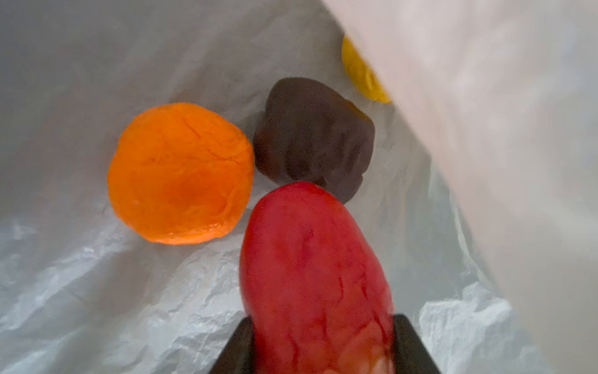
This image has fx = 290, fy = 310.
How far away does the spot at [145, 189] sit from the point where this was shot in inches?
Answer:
Roughly 4.4in from the viewpoint.
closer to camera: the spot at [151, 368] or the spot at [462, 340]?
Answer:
Going with the spot at [151, 368].
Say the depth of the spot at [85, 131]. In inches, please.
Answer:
The depth is 5.1in.
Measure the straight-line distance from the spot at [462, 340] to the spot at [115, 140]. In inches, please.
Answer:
That's roughly 10.0in.
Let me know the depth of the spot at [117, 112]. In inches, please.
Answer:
Looks like 5.3in.
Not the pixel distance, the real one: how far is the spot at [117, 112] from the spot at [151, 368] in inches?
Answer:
I'd say 4.7in.
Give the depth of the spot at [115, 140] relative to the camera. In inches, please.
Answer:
Around 5.3in.
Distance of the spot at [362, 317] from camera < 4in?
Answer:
yep
